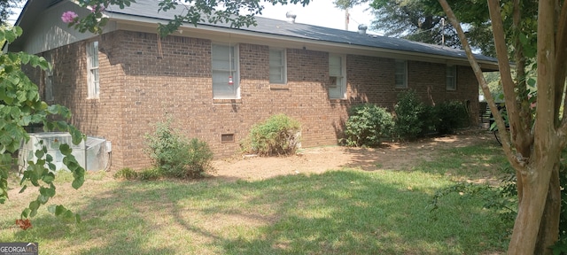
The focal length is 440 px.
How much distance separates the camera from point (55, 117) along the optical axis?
12.9m

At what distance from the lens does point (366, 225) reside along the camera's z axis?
5215 millimetres

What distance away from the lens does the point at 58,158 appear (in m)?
9.60

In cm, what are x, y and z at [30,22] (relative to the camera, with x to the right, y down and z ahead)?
(-788, -327, 1387)

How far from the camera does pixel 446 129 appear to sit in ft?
57.5

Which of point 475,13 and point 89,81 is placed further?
point 89,81

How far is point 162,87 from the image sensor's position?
10.4m

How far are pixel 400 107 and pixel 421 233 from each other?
34.4ft

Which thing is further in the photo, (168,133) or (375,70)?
(375,70)

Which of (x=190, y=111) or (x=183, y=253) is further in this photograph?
(x=190, y=111)

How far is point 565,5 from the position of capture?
2.52m

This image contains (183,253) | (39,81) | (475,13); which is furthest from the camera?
(39,81)

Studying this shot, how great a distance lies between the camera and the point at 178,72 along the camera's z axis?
34.9ft

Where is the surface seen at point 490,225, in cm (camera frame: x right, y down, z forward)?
(237, 112, 510)

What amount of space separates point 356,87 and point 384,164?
5.28 m

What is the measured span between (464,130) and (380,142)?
7.08m

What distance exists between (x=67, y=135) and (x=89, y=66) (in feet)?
7.36

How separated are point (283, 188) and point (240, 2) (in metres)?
3.33

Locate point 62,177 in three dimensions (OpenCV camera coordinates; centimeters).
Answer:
(-441, 100, 887)

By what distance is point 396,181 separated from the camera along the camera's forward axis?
26.5 ft

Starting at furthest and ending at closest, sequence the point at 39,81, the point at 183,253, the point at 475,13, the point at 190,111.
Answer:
the point at 39,81 > the point at 190,111 > the point at 475,13 > the point at 183,253

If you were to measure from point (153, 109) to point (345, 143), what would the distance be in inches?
264

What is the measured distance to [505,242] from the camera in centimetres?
454
